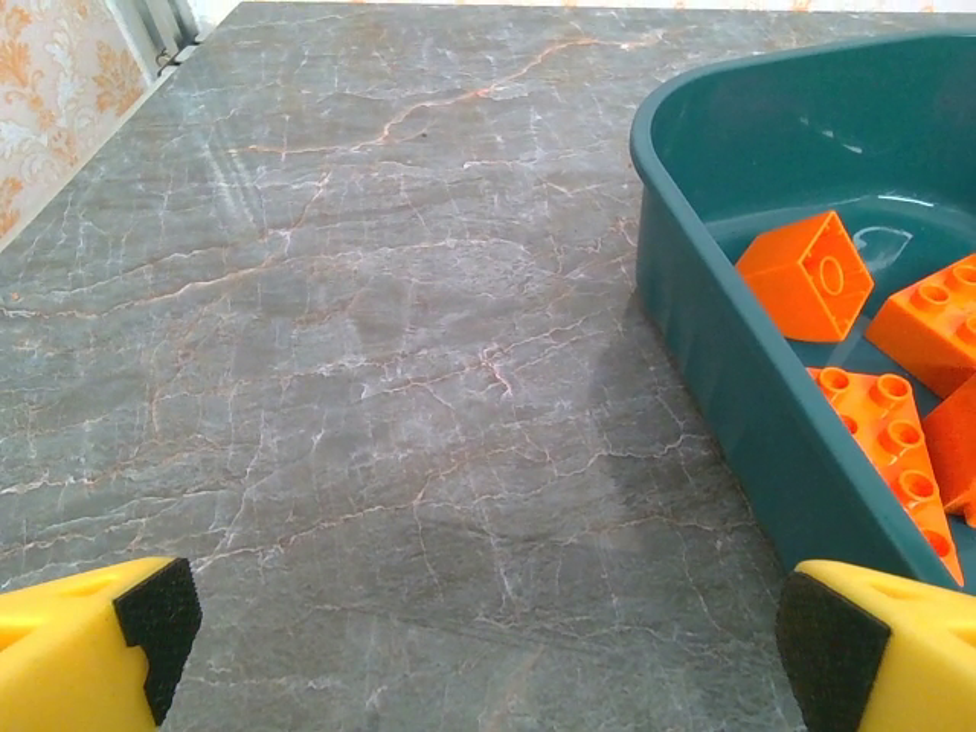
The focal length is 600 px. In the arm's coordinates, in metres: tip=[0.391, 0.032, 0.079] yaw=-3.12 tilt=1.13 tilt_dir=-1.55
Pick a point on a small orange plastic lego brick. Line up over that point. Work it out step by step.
Small orange plastic lego brick: pixel (804, 270)
Spot straight below the gripper: (494, 684)
Error right in the image ≈ 0.098 m
Error up in the image ≈ 0.108 m
Image right, in the arm's axes = (cos(yaw), sin(yaw)) = (cos(-3.12), sin(-3.12)) = (-1.000, -0.022)
Image up, in the arm's axes = (-sin(yaw), cos(yaw)) = (0.022, -1.000)
Move = error right * image right + error up * image up = 0.098 * (-1.000, -0.022) + 0.108 * (0.022, -1.000) = (-0.096, -0.110) m
Target = tip + move = (0.391, 0.032) + (-0.096, -0.110) = (0.295, -0.078) m
Length of the move = sqrt((-0.096)^2 + (-0.110)^2) = 0.146 m
Already lined up (within 0.02 m)? 0.146 >= 0.02, so no
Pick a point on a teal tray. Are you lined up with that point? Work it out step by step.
Teal tray: pixel (751, 145)
Spot straight below the gripper: (494, 684)
Error right in the image ≈ 0.092 m
Error up in the image ≈ 0.160 m
Image right, in the arm's axes = (cos(yaw), sin(yaw)) = (cos(-3.12), sin(-3.12)) = (-1.000, -0.022)
Image up, in the arm's axes = (-sin(yaw), cos(yaw)) = (0.022, -1.000)
Move = error right * image right + error up * image up = 0.092 * (-1.000, -0.022) + 0.160 * (0.022, -1.000) = (-0.088, -0.162) m
Target = tip + move = (0.391, 0.032) + (-0.088, -0.162) = (0.303, -0.130) m
Length of the move = sqrt((-0.088)^2 + (-0.162)^2) = 0.184 m
Lined up (within 0.02 m)? 0.184 >= 0.02, so no
